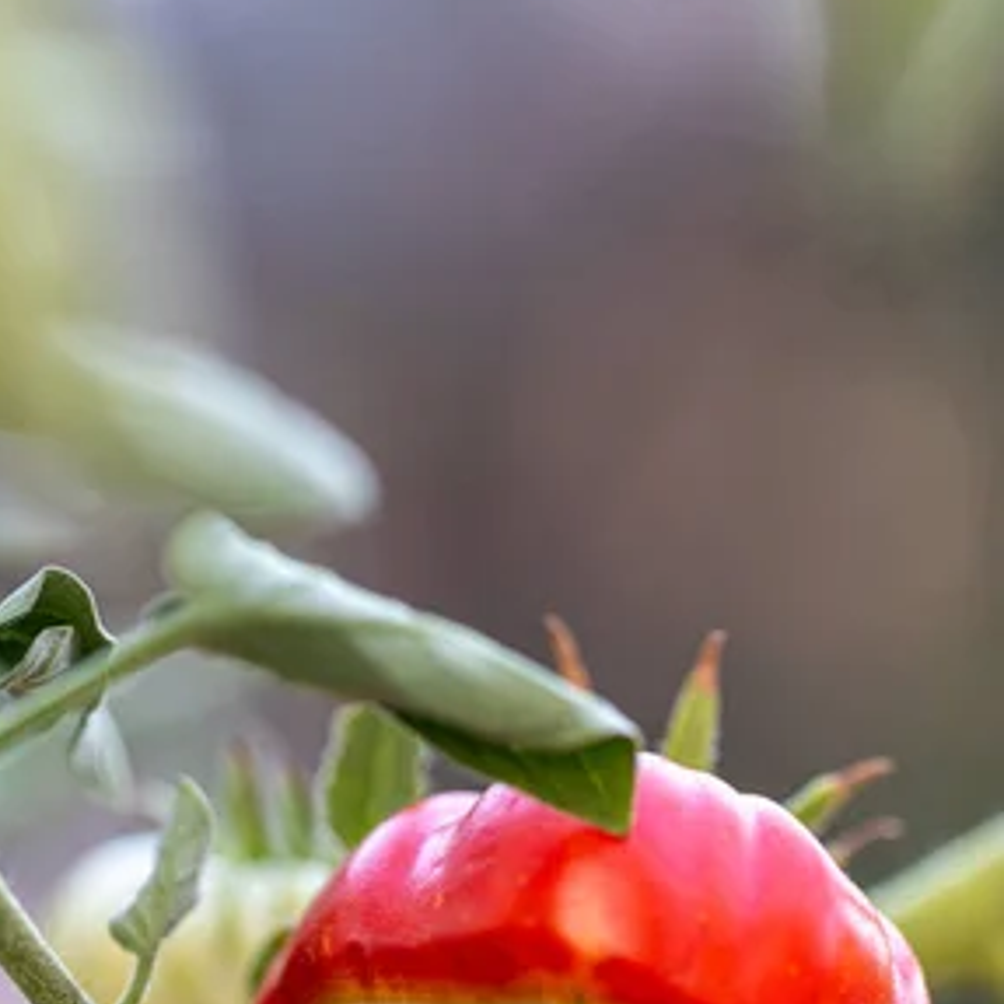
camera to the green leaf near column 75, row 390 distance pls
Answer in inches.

16.0 in.

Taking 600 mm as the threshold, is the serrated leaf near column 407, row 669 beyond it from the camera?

No.

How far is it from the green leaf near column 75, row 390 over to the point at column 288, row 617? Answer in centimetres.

12.7 cm.

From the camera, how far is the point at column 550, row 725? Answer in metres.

0.277 m.

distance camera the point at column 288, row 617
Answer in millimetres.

284 mm.

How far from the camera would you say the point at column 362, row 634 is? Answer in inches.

11.1 in.

